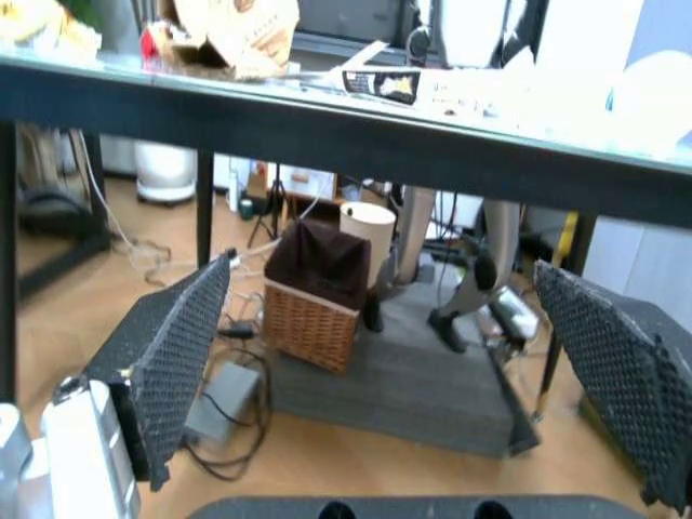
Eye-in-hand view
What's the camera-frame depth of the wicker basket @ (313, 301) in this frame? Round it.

1.1 meters

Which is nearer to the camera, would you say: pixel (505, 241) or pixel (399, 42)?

pixel (505, 241)

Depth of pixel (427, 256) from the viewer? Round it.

1.8 meters

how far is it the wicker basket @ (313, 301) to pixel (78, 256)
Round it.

1.3 meters

